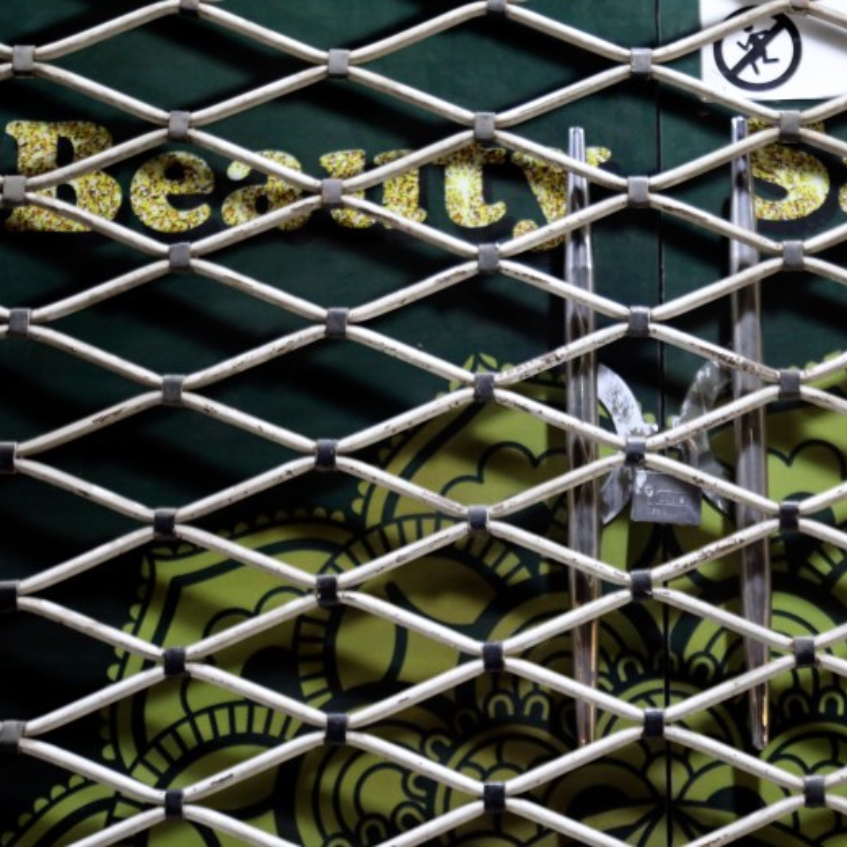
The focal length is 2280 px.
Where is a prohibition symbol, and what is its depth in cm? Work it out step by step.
Position in the image: (759, 54)
Edge pixels: (719, 70), (800, 36)
Size in the image = sqrt((800 - 719)^2 + (70 - 36)^2) = 88 px
Physical size ≈ 7.8 cm
Depth = focal length * physical size / size in the image = 2280 * 7.8 / 88 = 202.1 cm
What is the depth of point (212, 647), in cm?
192.5
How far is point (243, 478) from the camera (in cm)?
198.1
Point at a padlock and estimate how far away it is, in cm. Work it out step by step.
Position in the image: (665, 499)
Edge pixels: (632, 491), (699, 510)
Size in the image = sqrt((699 - 632)^2 + (510 - 491)^2) = 70 px
Physical size ≈ 6.0 cm
Depth = focal length * physical size / size in the image = 2280 * 6.0 / 70 = 195.4 cm
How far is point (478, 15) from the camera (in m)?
2.017
